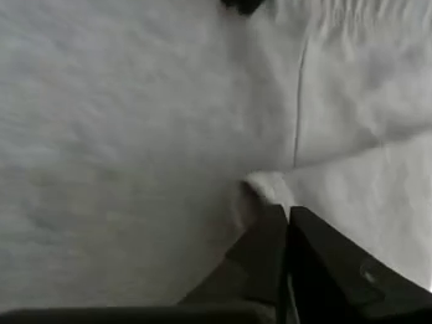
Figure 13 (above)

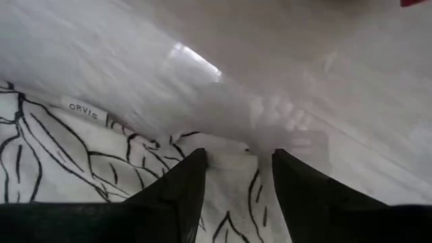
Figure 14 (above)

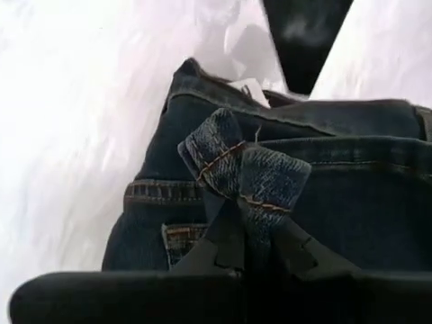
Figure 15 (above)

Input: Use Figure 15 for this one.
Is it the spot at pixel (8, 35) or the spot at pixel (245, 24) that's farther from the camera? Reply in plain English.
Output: Ranking the spot at pixel (8, 35) and the spot at pixel (245, 24) by depth, the farther comes out as the spot at pixel (245, 24).
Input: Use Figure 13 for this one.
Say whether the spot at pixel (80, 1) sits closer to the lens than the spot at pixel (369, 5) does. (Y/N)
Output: Y
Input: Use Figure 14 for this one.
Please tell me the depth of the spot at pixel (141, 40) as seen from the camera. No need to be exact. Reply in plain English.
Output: The distance between the lens and the spot at pixel (141, 40) is 11cm.
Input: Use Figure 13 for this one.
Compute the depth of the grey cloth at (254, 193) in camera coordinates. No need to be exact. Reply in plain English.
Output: From the lens, the grey cloth at (254, 193) is about 14cm away.
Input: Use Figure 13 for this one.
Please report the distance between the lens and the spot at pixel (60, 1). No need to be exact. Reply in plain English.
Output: Judging by eye, the spot at pixel (60, 1) is 13cm from the camera.
